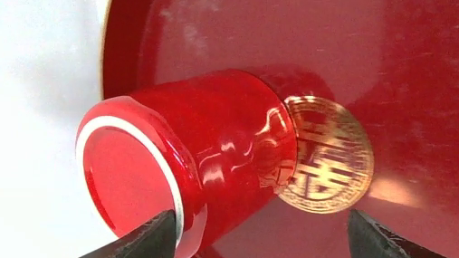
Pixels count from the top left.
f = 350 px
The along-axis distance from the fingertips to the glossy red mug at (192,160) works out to 1.5cm.
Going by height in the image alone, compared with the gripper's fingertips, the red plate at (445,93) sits higher.
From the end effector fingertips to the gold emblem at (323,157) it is 6.7cm.
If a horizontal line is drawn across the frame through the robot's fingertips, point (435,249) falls below it.
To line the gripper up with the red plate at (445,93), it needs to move 8.2cm right.
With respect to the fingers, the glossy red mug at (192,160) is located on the left.
